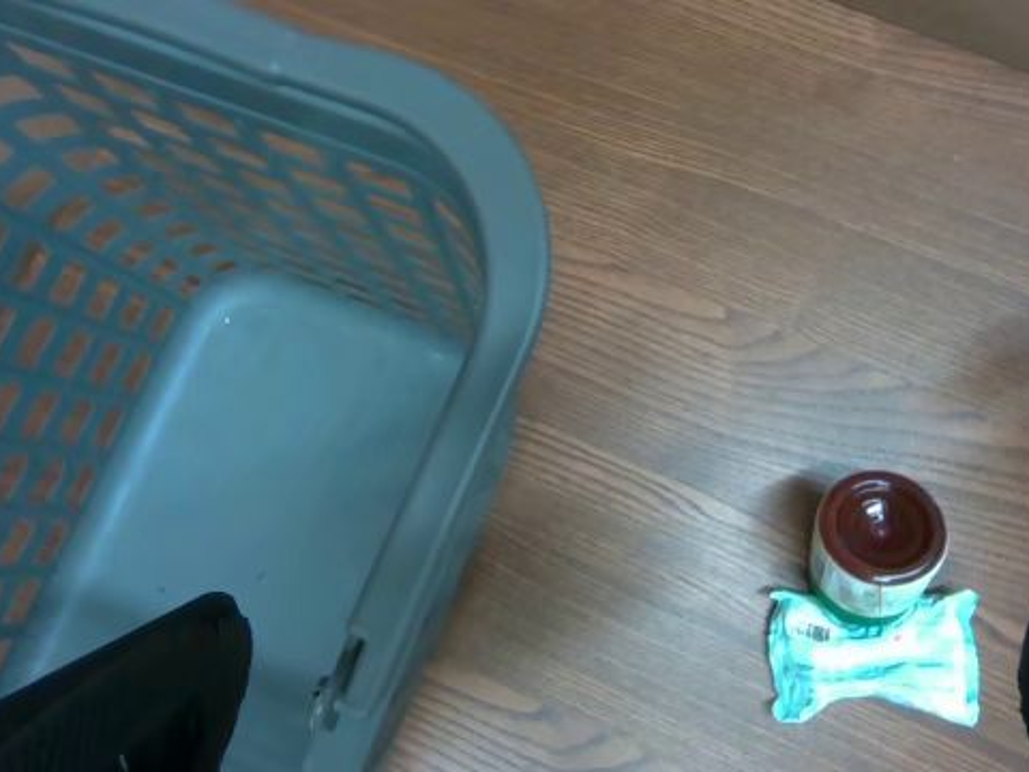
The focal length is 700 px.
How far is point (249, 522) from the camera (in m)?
0.435
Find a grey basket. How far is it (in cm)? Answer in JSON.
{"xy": [236, 236], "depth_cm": 39.8}
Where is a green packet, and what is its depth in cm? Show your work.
Position in the image: (903, 661)
Opposite edges: (770, 658), (976, 658)
Apparent size = 976 - 770 = 206 px
Physical size ≈ 11.9 cm
Depth = focal length * physical size / apparent size = 700 * 11.9 / 206 = 40.4 cm
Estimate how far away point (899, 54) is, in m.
0.511
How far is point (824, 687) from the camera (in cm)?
41.3
